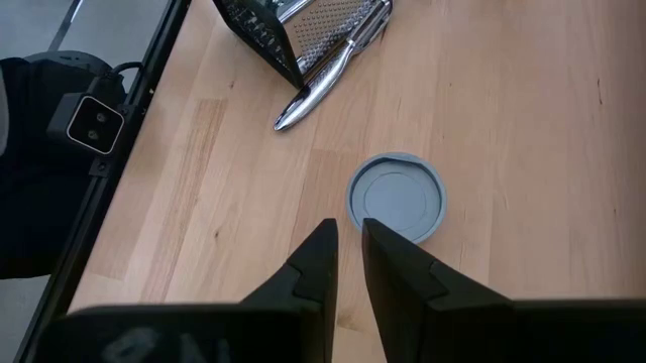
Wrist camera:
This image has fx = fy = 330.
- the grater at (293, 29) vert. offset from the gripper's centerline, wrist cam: Up: 76 mm
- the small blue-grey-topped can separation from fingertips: 119 mm
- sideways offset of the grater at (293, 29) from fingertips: Left: 33 mm
